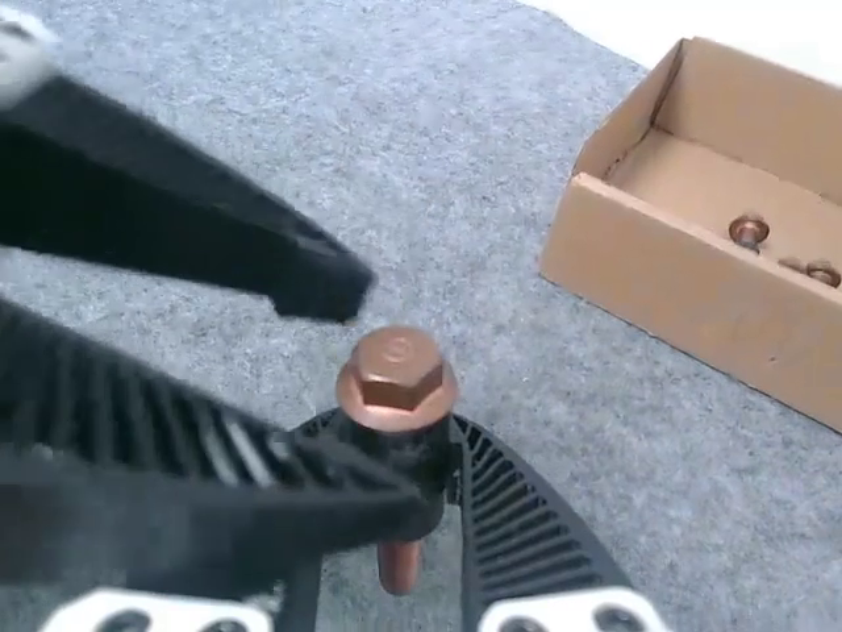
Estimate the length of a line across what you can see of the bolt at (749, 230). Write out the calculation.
Actual size ≈ 2.2 cm
Edge pixels: (731, 221), (766, 239)
Size in pixels = √((766 − 731)² + (239 − 221)²) = 39 px
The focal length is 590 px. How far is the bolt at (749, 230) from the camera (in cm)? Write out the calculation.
Depth = focal length × actual size ÷ size in pixels = 590 × 2.2 ÷ 39 = 33.3 cm
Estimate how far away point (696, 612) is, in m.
0.224
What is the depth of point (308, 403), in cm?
25.9
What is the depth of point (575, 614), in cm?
7.4
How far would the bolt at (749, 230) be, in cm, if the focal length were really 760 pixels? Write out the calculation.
Depth = focal length × actual size ÷ size in pixels = 760 × 2.2 ÷ 39 = 42.9 cm
